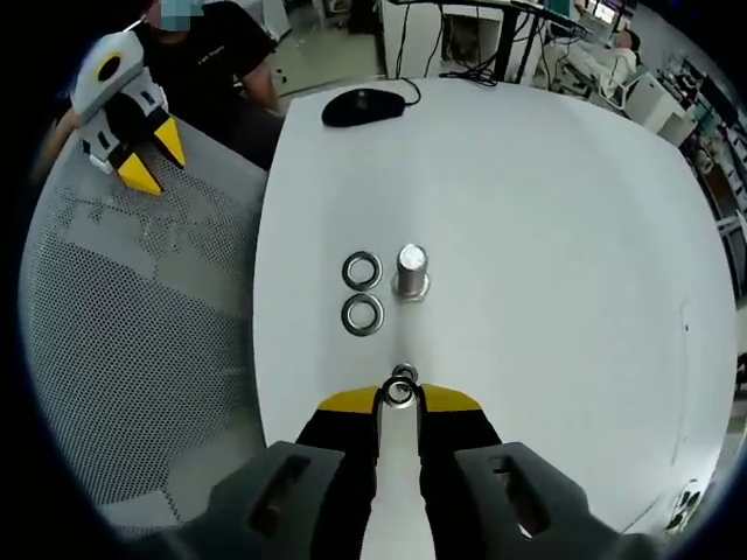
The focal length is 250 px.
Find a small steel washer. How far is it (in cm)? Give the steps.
Pixel: (362, 298)
Edges: (362, 293), (362, 336)
Apparent size = 336 − 293 = 43 px
True size ≈ 3.6 cm
Distance from the camera = focal length × true size ÷ apparent size = 250 × 3.6 ÷ 43 = 20.9 cm
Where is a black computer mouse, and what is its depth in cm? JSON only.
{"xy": [354, 107], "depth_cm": 25.9}
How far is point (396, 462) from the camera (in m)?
0.166
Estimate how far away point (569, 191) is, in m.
0.222
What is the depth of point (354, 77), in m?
1.517
